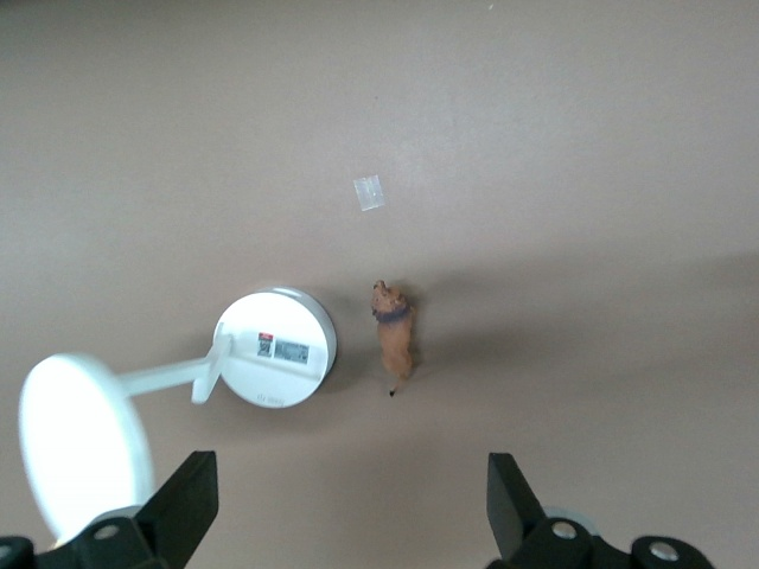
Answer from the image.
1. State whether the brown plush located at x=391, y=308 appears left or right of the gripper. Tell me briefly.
From what I can see, right.
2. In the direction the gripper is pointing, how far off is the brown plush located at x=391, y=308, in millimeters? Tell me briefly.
227 mm ahead.
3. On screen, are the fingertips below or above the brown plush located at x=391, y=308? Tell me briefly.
In the image, the fingertips are below the brown plush located at x=391, y=308.
